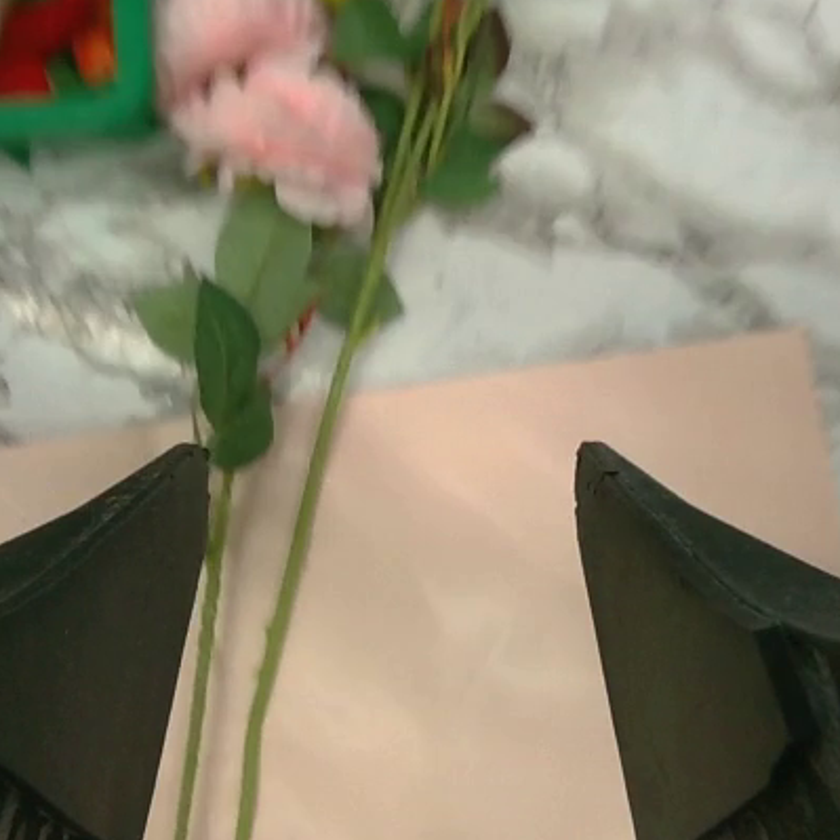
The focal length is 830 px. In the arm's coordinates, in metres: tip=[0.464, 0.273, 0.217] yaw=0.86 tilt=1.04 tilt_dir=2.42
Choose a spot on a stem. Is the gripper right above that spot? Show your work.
Stem: pixel (228, 478)
Where the gripper would land: (400, 479)
Error right in the image ≈ -0.065 m
Error up in the image ≈ 0.001 m
Image right, in the arm's axes = (cos(yaw), sin(yaw)) = (cos(0.86), sin(0.86)) = (0.652, 0.758)
Image up, in the arm's axes = (-sin(yaw), cos(yaw)) = (-0.758, 0.652)
Move = error right × image right + error up × image up = -0.065 × (0.652, 0.758) + 0.001 × (-0.758, 0.652) = (-0.043, -0.049) m
Target = tip + move = (0.464, 0.273) + (-0.043, -0.049) = (0.421, 0.224) m
Distance to move = √((-0.043)² + (-0.049)²) = 0.065 m
Lined up (within 0.02 m)? 0.065 ≥ 0.02, so no
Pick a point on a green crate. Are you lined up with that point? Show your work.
Green crate: pixel (114, 110)
Where the gripper would land: (400, 479)
Error right in the image ≈ -0.097 m
Error up in the image ≈ 0.125 m
Image right, in the arm's axes = (cos(yaw), sin(yaw)) = (cos(0.86), sin(0.86)) = (0.652, 0.758)
Image up, in the arm's axes = (-sin(yaw), cos(yaw)) = (-0.758, 0.652)
Move = error right × image right + error up × image up = -0.097 × (0.652, 0.758) + 0.125 × (-0.758, 0.652) = (-0.158, 0.008) m
Target = tip + move = (0.464, 0.273) + (-0.158, 0.008) = (0.306, 0.281) m
Distance to move = √((-0.158)² + 0.008²) = 0.158 m
Lined up (within 0.02 m)? 0.158 ≥ 0.02, so no
